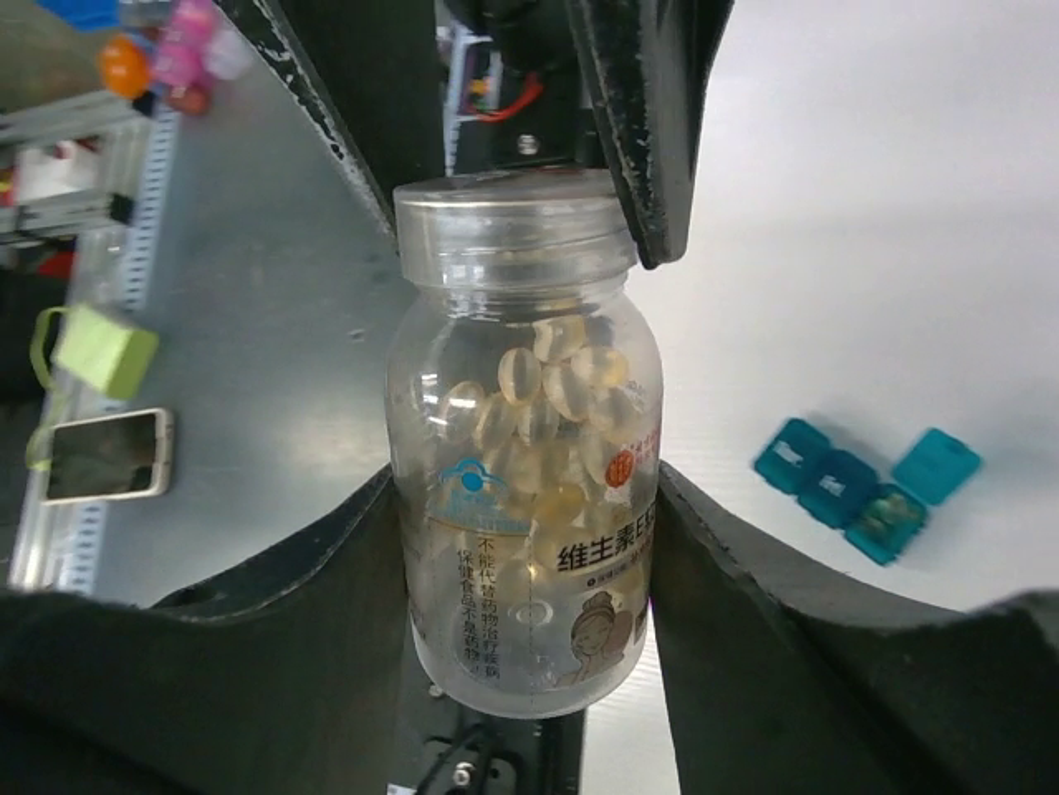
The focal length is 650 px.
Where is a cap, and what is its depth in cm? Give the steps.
Pixel: (520, 231)
Opposite edges: (399, 238), (624, 223)
Apparent size = √((624 − 399)² + (238 − 223)²) = 225 px
True size ≈ 3.5 cm
Depth = focal length × true size / apparent size = 650 × 3.5 / 225 = 10.1 cm
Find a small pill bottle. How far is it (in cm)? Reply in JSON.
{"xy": [523, 368], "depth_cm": 10.0}
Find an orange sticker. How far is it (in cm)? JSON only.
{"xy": [619, 471], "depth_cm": 10.9}
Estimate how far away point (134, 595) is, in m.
0.573
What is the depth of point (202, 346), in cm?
59.8
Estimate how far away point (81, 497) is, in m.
0.605
